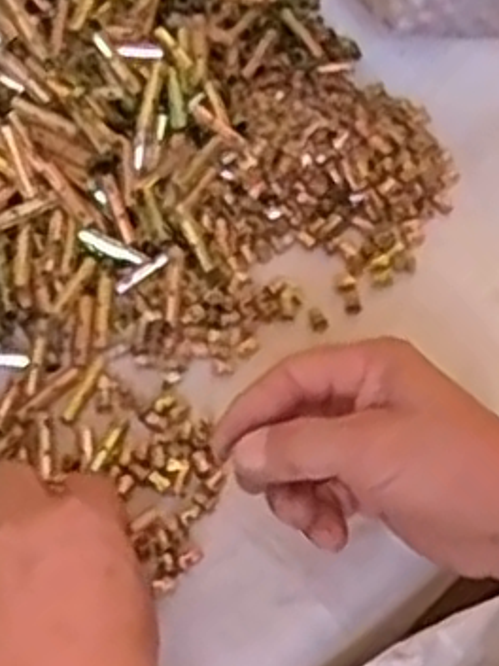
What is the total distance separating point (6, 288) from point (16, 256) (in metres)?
0.017

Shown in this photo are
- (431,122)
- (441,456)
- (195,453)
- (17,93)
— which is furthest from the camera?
(431,122)

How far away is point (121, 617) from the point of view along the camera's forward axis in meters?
0.414

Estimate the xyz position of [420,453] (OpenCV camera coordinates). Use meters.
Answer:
(0.068, 0.048, 0.440)

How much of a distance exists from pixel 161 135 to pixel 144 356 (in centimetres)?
12.8

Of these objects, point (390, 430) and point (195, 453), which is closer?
point (390, 430)

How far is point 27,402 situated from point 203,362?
0.294 ft

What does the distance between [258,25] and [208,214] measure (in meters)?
0.146

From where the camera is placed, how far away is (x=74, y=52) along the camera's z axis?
0.609m

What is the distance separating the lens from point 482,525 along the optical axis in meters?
0.434

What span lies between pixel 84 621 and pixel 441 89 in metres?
0.402

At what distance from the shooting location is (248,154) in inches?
24.54

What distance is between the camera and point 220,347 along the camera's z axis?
1.905 ft

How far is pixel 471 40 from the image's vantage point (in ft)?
2.222

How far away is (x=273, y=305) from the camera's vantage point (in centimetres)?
59.5

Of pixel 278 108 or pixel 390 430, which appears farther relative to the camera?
pixel 278 108

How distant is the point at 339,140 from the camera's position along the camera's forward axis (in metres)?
0.626

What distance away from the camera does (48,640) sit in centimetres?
41.0

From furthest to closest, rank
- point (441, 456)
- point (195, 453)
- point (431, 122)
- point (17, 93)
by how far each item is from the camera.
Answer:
point (431, 122) → point (17, 93) → point (195, 453) → point (441, 456)

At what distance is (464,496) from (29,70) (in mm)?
332

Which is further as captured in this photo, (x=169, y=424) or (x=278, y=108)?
(x=278, y=108)

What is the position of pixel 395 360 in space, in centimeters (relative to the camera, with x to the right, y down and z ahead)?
(6.1, 1.1, 46.1)

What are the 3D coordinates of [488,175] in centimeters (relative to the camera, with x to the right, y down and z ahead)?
(13.9, -9.2, 64.0)
